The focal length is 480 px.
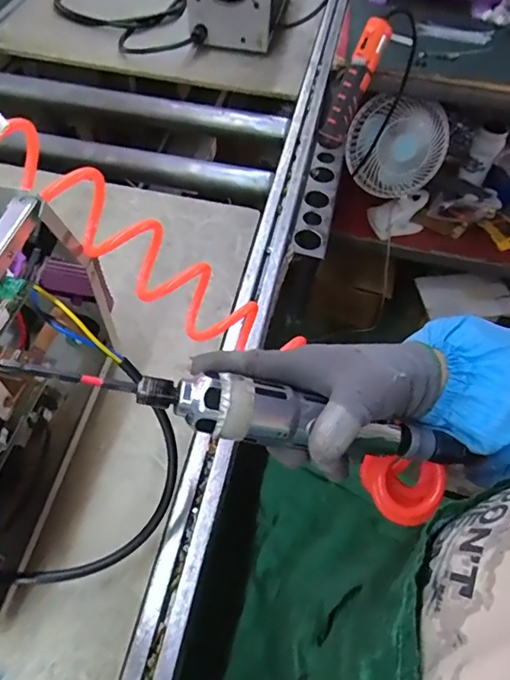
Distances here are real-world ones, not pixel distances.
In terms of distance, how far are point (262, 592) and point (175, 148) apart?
924mm

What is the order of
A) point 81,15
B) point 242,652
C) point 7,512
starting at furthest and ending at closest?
point 81,15 > point 242,652 > point 7,512

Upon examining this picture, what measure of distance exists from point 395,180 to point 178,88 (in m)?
0.500

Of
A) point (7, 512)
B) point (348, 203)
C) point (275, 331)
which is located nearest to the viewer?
point (7, 512)

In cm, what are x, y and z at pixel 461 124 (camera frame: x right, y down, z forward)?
(57.2, -59.7, 134.2)

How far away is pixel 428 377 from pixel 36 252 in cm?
31.8

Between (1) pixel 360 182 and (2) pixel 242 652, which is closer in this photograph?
(2) pixel 242 652

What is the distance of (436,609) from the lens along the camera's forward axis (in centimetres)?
25.2

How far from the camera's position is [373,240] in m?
1.205

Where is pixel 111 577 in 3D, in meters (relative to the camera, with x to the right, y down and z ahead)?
(-0.125, 0.207, 0.426)

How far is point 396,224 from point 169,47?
0.642m

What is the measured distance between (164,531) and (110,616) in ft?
0.257

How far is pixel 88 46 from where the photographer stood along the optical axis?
95.5 cm

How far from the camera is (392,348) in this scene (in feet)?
1.125

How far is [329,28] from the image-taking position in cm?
100.9

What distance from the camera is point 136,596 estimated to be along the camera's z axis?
42.4 cm

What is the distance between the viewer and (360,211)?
3.870 feet

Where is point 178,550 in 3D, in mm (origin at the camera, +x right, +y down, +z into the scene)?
(-70, 193, 448)

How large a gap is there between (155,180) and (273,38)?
402 millimetres

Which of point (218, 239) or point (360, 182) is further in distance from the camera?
point (360, 182)

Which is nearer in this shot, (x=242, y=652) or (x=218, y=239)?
(x=242, y=652)

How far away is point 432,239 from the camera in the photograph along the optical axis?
3.909 feet

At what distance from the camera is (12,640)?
1.286 ft
